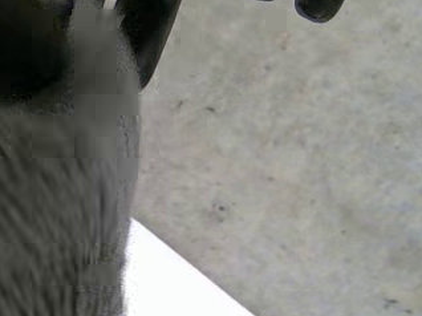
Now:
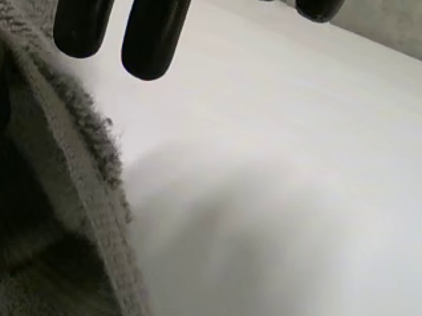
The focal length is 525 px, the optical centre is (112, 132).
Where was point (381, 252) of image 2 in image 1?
out of view
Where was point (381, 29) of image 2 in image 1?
[139, 208]
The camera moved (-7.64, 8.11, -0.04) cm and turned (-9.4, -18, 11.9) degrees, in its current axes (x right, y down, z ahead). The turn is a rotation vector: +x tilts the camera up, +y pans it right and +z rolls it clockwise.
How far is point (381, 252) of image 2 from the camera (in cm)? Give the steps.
Match in image 1: out of view, so can't triangulate
Depth by eye ≈ 29.5 cm
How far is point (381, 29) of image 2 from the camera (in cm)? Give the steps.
Match in image 1: (139, 208)
Lens distortion: small
Corrected for the turn = (139, 208) rotated by (9.4, 18, -11.9) degrees = (318, 98)
Shift in y = 98 - 29 = 69 px
Pixels from centre = 98 - 132 = -34 px
Depth = (focal length * move down - pixels from centre * move ahead) / shift = (525 * 8.11 - (-34) * (-0.04)) / 69 = (4257.75 - 1.36) / 69 = 4256.39 / 69 = 61.7 cm
